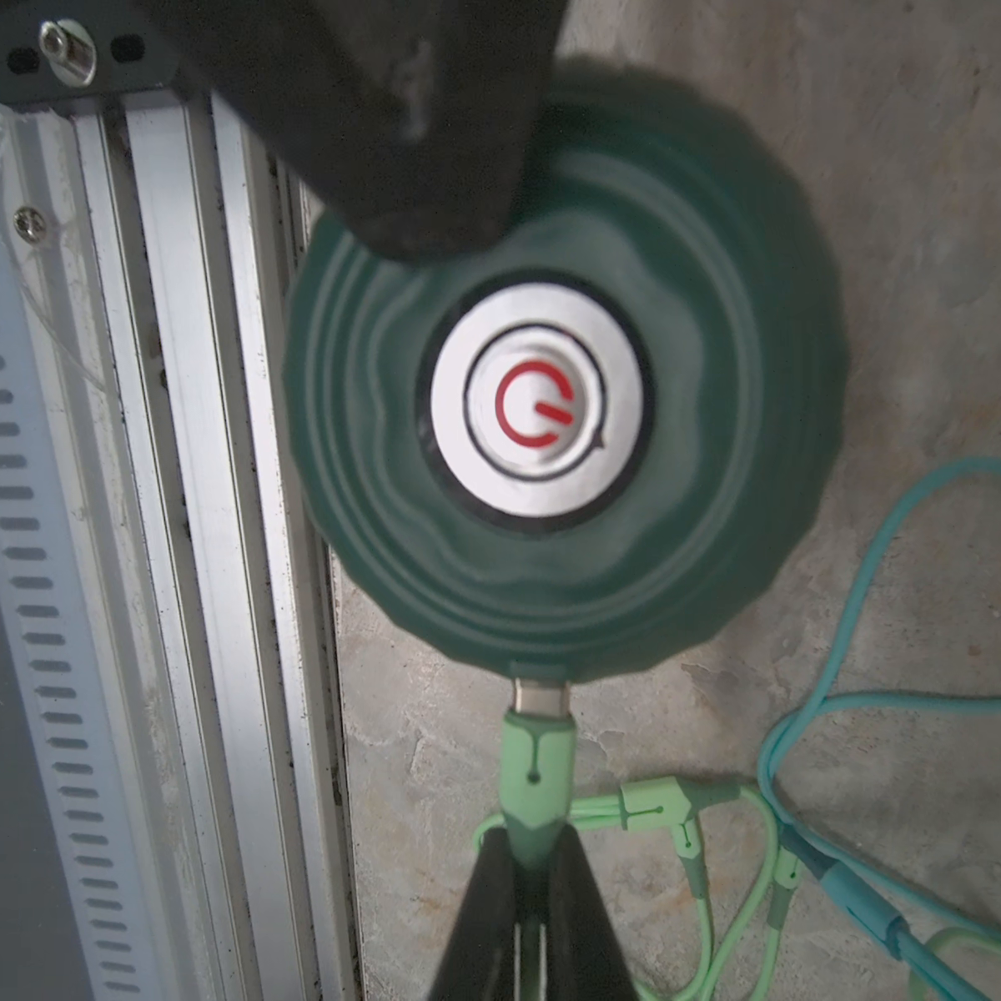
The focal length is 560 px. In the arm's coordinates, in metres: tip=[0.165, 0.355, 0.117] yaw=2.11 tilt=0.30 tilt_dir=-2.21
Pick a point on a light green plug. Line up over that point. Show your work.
Light green plug: pixel (535, 764)
Where the gripper would land: (565, 629)
Offset right in the image: about 0.002 m
Offset up in the image: about 0.021 m, after correcting for the viewing angle (in raw pixels, the point is below the landing spot)
Image right, in the arm's axes = (cos(yaw), sin(yaw)) = (cos(2.11), sin(2.11)) = (-0.513, 0.858)
Image up, in the arm's axes = (-sin(yaw), cos(yaw)) = (-0.858, -0.513)
Move = offset right * image right + offset up * image up = 0.002 * (-0.513, 0.858) + 0.021 * (-0.858, -0.513) = (-0.019, -0.009) m
Target = tip + move = (0.165, 0.355) + (-0.019, -0.009) = (0.146, 0.346) m
Length of the move = sqrt((-0.019)^2 + (-0.009)^2) = 0.021 m
Lined up before moving (within 0.02 m)? 0.021 >= 0.02, so no
